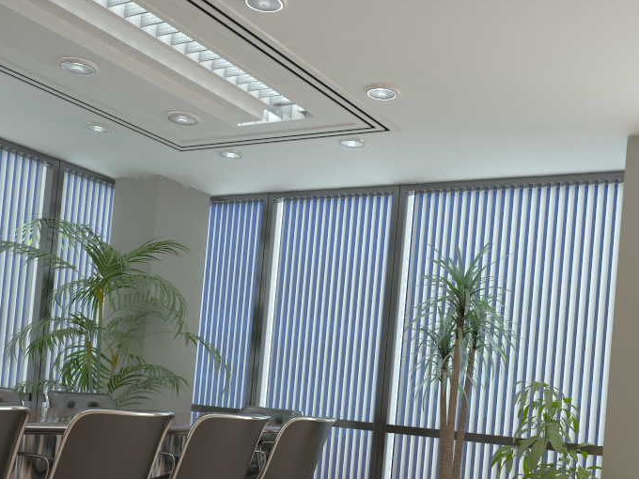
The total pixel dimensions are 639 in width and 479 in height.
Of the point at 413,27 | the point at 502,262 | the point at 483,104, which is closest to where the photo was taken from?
the point at 413,27

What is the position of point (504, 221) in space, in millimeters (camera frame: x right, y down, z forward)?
(1649, -159, 7483)

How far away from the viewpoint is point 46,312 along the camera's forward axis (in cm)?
801

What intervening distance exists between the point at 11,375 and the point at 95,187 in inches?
84.1

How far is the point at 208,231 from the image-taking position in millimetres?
9294

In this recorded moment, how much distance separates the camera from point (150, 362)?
27.0 ft

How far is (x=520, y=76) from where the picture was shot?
525cm

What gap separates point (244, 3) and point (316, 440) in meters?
2.64

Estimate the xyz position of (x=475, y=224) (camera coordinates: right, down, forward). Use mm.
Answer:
(1430, -128, 7656)

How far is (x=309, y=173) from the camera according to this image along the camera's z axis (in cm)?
790

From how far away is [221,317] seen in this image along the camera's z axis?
29.5 ft

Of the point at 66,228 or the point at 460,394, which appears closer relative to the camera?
the point at 460,394

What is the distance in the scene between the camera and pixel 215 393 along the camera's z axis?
884 centimetres

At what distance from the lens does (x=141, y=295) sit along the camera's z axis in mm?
8311

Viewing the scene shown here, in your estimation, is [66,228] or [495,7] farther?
[66,228]

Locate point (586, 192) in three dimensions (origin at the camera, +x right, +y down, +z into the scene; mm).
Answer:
(2284, -399, 7178)

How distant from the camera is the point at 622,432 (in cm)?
564

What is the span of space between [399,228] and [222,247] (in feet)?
7.34

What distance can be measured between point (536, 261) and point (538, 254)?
7cm

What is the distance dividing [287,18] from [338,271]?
3.83 metres

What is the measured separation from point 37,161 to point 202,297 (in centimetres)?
218

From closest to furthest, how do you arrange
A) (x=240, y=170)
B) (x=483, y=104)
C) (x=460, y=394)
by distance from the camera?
(x=483, y=104)
(x=460, y=394)
(x=240, y=170)

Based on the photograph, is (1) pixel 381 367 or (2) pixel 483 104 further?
(1) pixel 381 367
